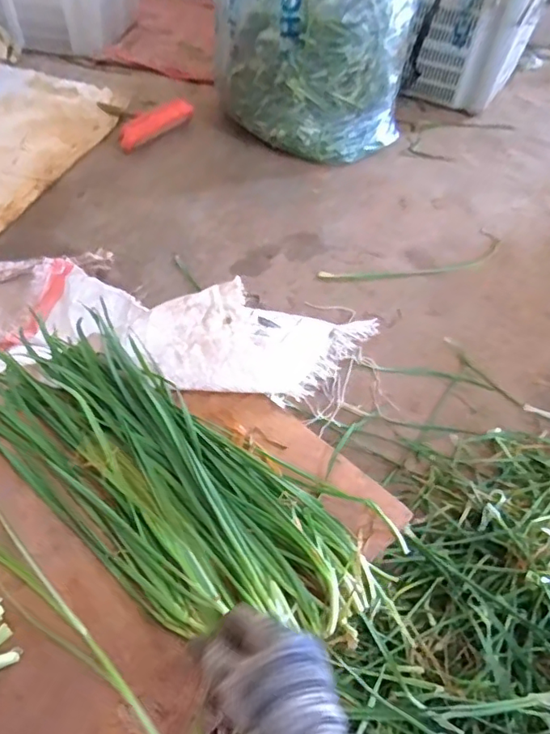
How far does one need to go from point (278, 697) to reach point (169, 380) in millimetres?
387

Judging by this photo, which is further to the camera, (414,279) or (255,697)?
(414,279)

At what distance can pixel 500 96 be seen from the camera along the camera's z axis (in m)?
2.083

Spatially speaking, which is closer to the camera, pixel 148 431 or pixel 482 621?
pixel 148 431

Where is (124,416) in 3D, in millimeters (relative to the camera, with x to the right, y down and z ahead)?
(-160, 55, 581)

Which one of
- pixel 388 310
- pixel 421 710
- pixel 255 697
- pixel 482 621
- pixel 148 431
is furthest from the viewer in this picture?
pixel 388 310

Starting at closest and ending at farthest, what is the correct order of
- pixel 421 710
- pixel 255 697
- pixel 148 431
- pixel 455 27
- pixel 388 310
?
pixel 255 697 < pixel 148 431 < pixel 421 710 < pixel 388 310 < pixel 455 27

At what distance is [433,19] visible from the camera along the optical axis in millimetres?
1832

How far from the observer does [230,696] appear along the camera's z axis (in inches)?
12.71

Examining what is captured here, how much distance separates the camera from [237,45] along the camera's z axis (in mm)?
1581

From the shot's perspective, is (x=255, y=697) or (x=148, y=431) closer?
(x=255, y=697)

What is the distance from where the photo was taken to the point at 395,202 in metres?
1.603

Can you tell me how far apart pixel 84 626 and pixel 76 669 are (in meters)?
0.035

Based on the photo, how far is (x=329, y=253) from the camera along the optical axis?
4.660 ft

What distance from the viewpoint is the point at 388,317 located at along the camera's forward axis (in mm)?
1312

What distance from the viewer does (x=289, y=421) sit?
636 millimetres

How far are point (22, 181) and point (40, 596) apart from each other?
4.547 ft

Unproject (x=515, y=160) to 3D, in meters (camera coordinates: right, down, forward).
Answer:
(0.683, -0.572, 1.802)

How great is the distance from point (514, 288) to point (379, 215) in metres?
0.393

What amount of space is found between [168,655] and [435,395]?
33.06 inches

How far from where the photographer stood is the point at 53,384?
2.047 ft

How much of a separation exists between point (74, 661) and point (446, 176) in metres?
1.631

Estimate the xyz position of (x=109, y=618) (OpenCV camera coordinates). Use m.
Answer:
(-0.147, 0.223, 0.458)
